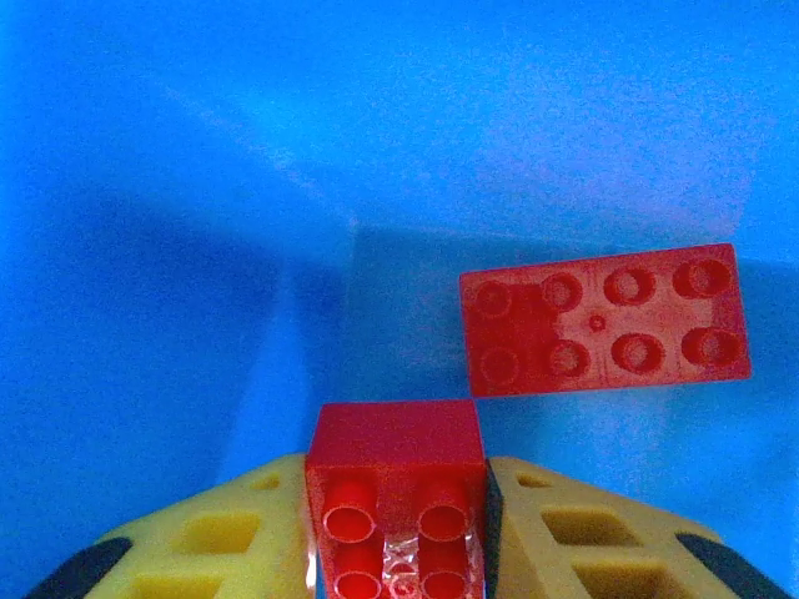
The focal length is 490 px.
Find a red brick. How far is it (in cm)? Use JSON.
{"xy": [607, 321], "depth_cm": 12.0}
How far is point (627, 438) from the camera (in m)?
0.136
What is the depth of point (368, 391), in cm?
15.0
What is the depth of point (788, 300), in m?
0.128
